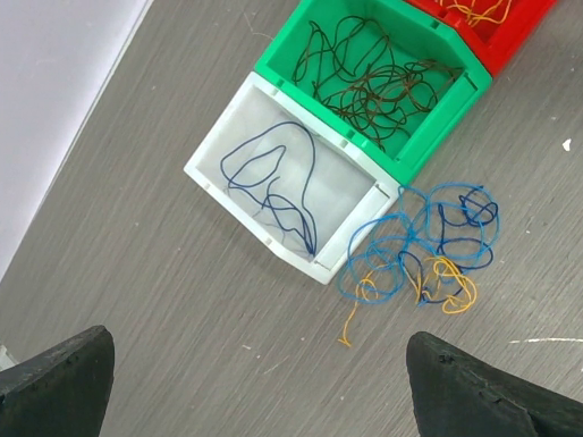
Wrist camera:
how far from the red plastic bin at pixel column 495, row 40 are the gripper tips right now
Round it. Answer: Something like 40 cm.
